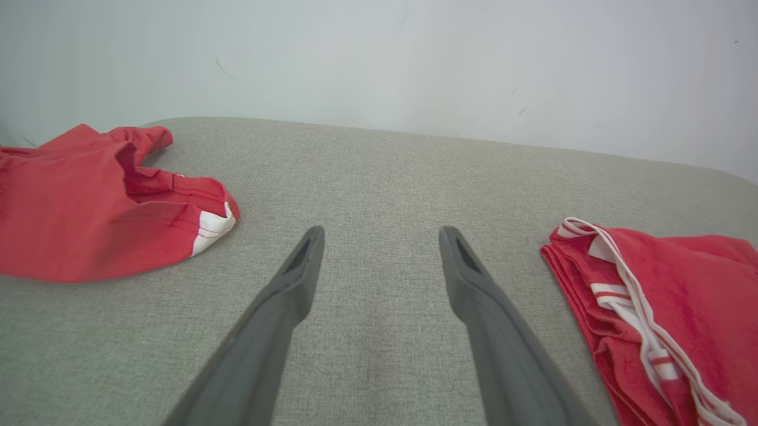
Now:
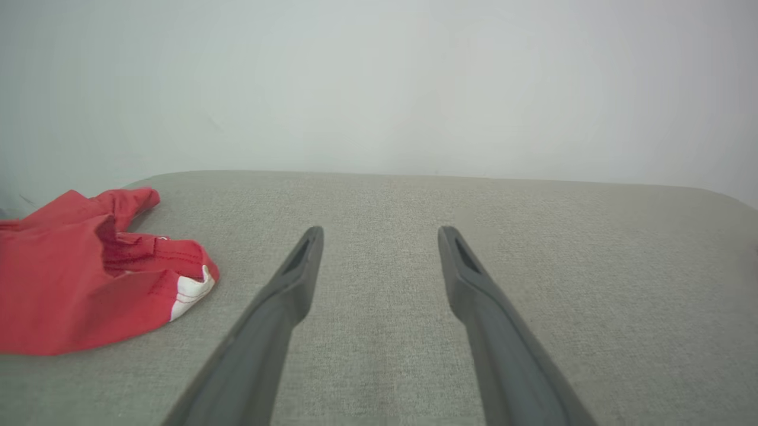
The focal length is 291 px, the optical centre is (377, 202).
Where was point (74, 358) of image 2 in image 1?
[93, 288]
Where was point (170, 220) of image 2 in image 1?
[184, 162]
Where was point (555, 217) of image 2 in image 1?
[577, 183]
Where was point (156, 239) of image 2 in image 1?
[174, 175]
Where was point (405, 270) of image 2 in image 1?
[428, 222]
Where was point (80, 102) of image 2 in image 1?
[84, 39]
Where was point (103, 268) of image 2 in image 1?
[126, 194]
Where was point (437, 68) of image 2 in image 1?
[464, 22]
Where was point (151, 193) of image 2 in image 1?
[165, 132]
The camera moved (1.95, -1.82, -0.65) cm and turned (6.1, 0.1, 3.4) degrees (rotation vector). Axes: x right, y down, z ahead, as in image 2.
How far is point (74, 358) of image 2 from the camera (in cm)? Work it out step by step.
Match in image 1: (93, 288)
Lens distortion: too large to triangulate
Depth by eye ~ 17.5 cm
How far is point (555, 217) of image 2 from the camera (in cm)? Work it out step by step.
Match in image 1: (577, 183)
Lens distortion: small
Corrected for the turn = (577, 183) rotated by (-6.1, -0.1, -3.4) degrees = (575, 202)
Shift in x = 575 - 555 = 20 px
Pixels from centre = 575 - 377 = 198 px
Depth = (focal length * move right - pixels from centre * move ahead) / shift = (291 * 1.95 - 198 * (-0.65)) / 20 = (567.45 - (-128.7)) / 20 = 696.15 / 20 = 34.8 cm
